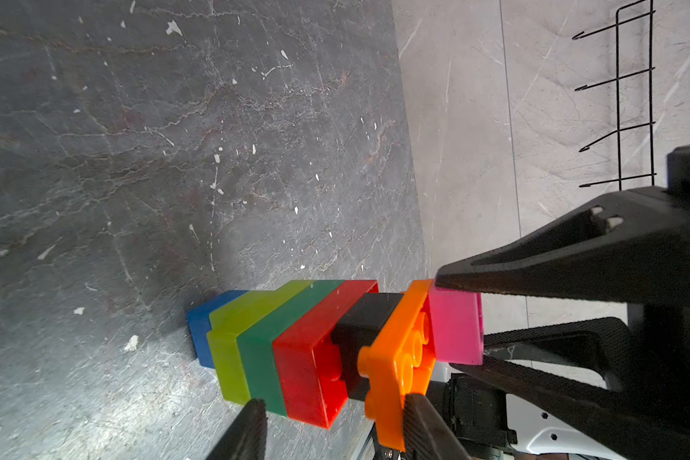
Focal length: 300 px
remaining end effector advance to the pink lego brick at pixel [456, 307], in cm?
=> Roughly 3.9 cm.
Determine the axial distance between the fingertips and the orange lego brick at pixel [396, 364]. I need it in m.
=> 0.005 m.
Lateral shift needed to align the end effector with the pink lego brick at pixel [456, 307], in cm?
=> Best guess: 5.1 cm right.
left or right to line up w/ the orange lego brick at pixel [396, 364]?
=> Right!
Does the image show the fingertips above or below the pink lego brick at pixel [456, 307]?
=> In the image, the fingertips are below the pink lego brick at pixel [456, 307].
